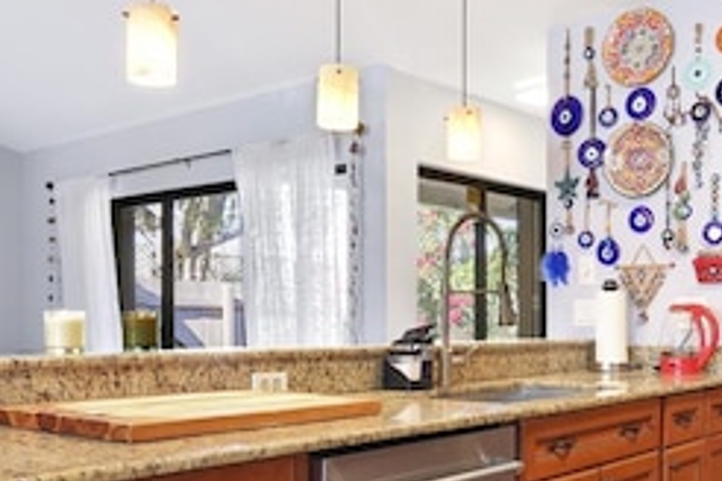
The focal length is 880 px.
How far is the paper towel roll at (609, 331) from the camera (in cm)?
331.2
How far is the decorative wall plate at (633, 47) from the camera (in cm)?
347.9
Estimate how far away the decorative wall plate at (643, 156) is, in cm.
348.3
